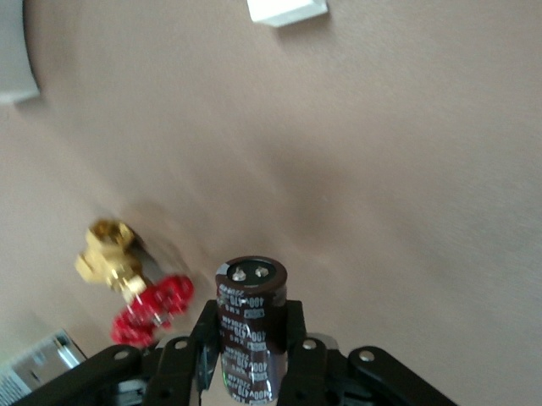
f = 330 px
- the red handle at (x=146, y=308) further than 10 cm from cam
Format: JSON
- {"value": true}
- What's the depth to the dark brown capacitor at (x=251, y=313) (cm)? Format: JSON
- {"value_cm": 12.8}
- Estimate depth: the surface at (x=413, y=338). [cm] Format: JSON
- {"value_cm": 18.0}
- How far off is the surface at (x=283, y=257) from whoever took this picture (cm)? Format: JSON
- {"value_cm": 18.6}
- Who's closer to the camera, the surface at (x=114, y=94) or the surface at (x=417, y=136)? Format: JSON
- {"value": "surface at (x=417, y=136)"}
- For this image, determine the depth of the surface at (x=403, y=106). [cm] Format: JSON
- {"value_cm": 14.5}
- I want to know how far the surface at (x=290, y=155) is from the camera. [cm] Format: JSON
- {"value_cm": 16.6}
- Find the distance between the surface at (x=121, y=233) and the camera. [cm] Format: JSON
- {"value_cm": 20.4}
